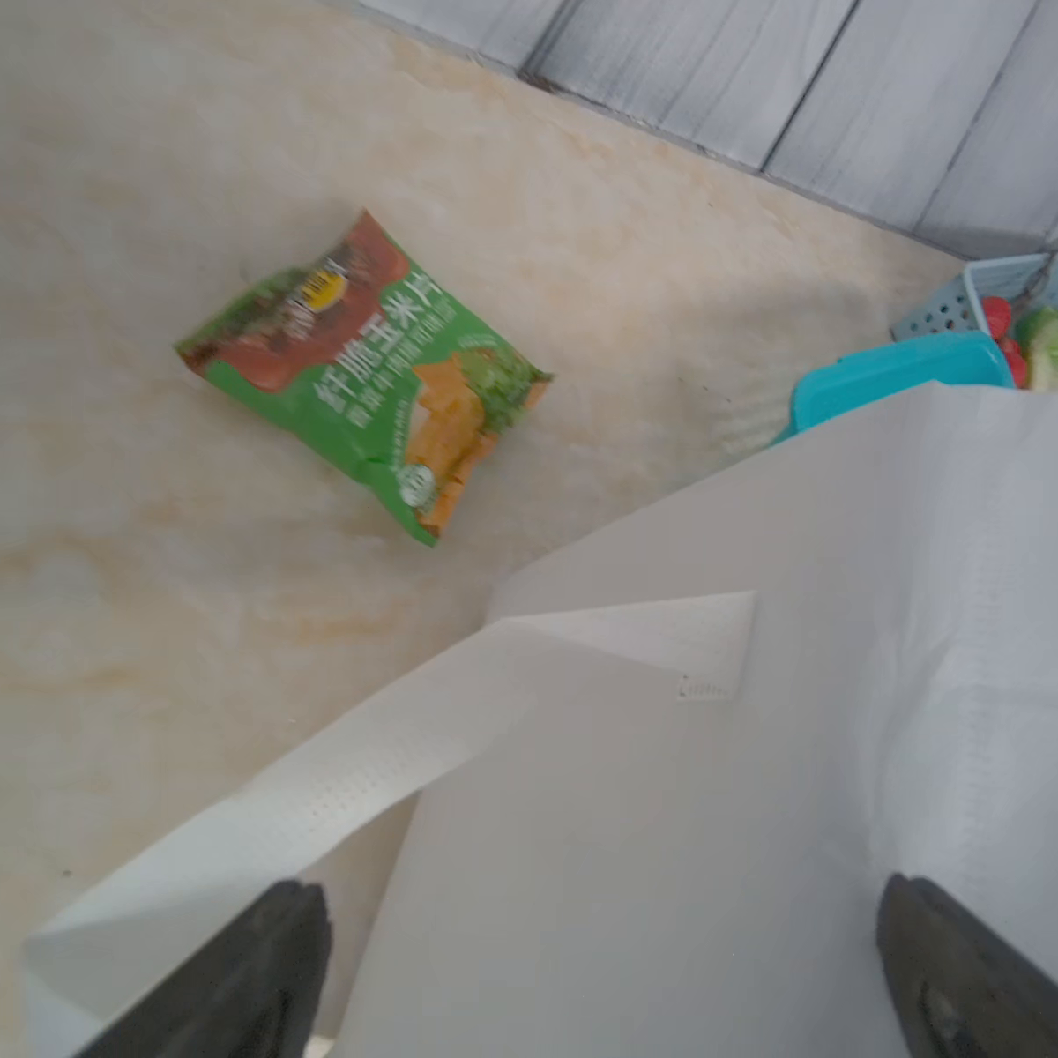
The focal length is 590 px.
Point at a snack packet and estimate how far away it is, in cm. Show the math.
Position in the image: (348, 350)
Endpoints: (306, 443), (430, 278)
Size in pixels = sqrt((430 - 306)^2 + (443 - 278)^2) = 206 px
True size: about 10.7 cm
Distance from the camera = focal length * true size / size in pixels = 590 * 10.7 / 206 = 30.6 cm
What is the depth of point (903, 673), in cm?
10.7
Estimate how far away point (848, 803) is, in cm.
10.4
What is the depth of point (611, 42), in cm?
41.0
